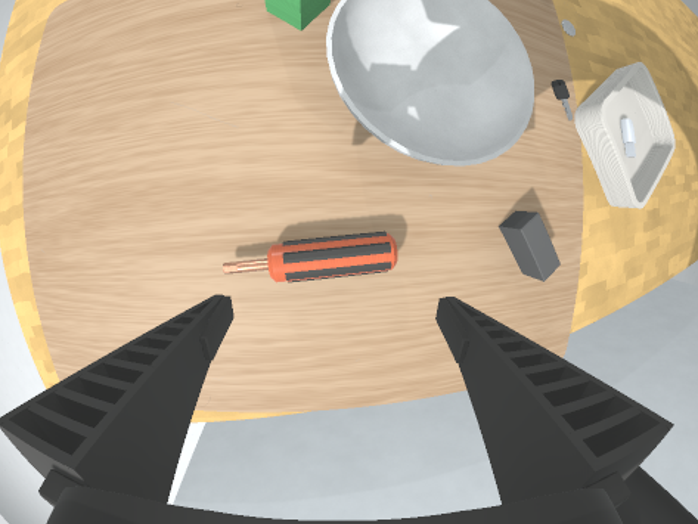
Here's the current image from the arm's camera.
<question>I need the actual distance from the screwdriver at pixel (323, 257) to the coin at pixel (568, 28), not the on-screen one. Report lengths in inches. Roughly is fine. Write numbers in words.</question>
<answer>thirteen inches</answer>
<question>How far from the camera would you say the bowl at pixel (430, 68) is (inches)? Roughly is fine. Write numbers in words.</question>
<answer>seven inches</answer>
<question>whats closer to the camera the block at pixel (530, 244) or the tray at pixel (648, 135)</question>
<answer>the block</answer>
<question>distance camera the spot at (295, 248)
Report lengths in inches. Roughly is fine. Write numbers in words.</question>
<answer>seven inches</answer>
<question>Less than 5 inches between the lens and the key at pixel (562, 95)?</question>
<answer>no</answer>
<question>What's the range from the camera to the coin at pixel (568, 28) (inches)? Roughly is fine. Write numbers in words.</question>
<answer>eight inches</answer>
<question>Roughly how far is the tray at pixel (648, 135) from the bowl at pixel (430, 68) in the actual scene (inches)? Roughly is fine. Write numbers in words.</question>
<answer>twelve inches</answer>
